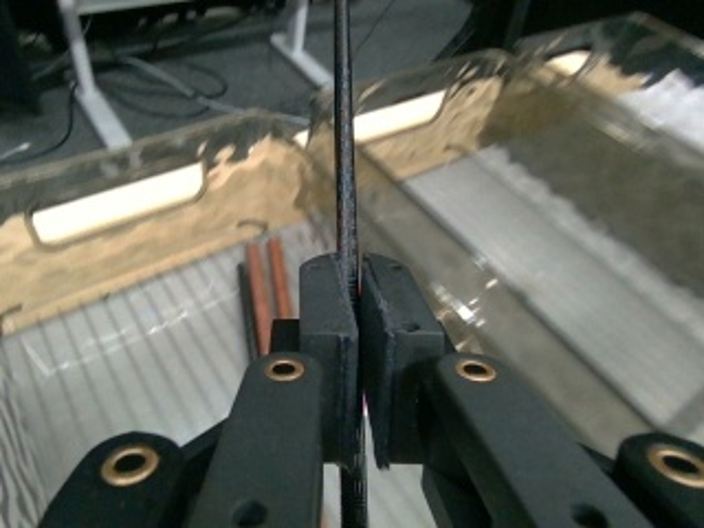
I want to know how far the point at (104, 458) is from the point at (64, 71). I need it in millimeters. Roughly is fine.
1727 millimetres.
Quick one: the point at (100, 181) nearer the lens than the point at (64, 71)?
Yes.
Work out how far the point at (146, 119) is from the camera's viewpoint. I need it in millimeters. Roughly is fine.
1366 millimetres.
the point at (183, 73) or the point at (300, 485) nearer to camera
The point at (300, 485).
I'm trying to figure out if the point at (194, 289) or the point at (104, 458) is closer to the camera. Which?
The point at (104, 458).
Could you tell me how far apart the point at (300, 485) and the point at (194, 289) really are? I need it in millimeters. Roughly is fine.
212 millimetres.
